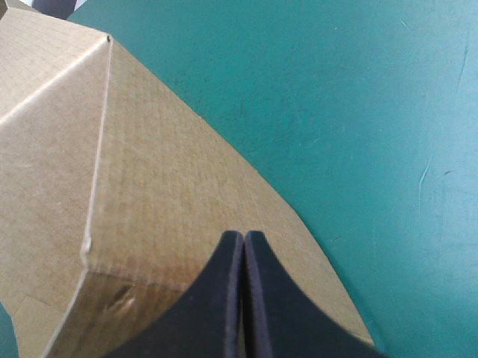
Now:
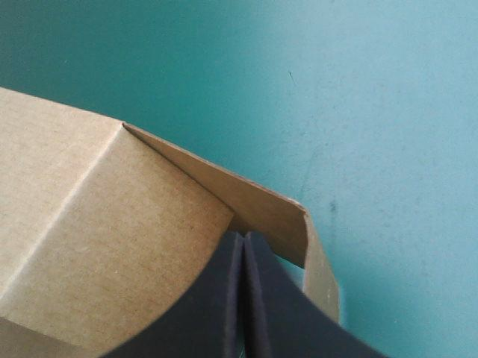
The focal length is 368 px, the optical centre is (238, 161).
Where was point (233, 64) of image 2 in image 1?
out of view
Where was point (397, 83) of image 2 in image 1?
out of view
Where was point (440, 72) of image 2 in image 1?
out of view
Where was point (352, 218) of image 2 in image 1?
out of view
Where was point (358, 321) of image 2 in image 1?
out of view
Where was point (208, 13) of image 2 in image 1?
out of view
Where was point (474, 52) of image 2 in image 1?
out of view
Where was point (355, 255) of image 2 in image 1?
out of view
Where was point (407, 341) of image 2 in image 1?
out of view
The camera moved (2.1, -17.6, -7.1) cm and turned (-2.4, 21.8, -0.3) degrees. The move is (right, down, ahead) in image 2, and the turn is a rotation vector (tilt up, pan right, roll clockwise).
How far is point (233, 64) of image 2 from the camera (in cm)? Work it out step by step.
In image 1: out of view, so can't triangulate
Estimated depth ≈ 41.1 cm
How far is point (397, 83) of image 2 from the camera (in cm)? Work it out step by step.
In image 1: out of view, so can't triangulate
Estimated depth ≈ 33.8 cm
